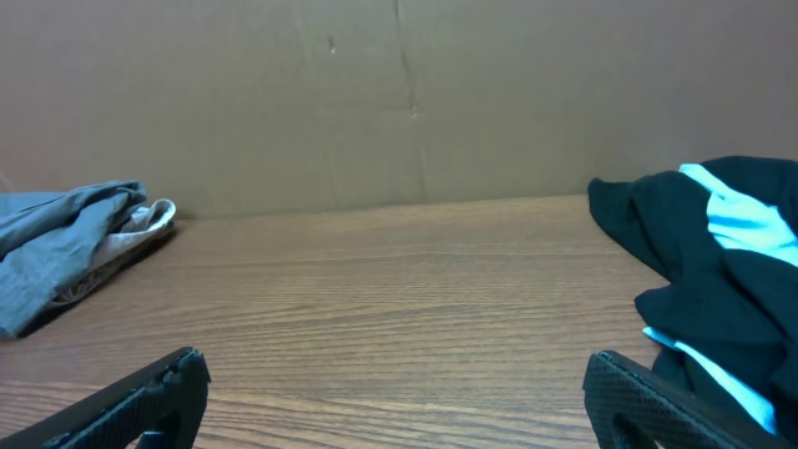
the black cloth at (x=725, y=307) lateral side = right
